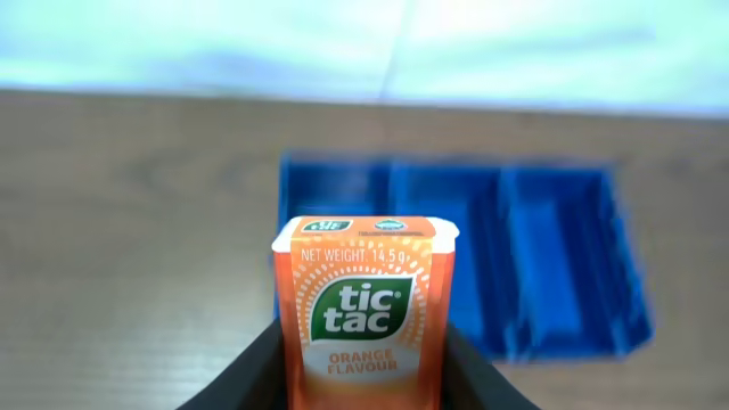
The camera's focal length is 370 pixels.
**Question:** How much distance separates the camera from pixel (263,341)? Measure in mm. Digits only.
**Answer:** 83

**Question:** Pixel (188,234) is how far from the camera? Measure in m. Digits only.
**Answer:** 0.351

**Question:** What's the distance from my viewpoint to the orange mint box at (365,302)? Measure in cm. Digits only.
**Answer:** 7.3

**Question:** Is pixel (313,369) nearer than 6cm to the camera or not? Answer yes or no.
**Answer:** no

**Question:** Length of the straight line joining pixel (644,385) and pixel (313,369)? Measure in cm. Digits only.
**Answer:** 43.2

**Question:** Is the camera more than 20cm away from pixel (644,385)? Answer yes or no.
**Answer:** yes

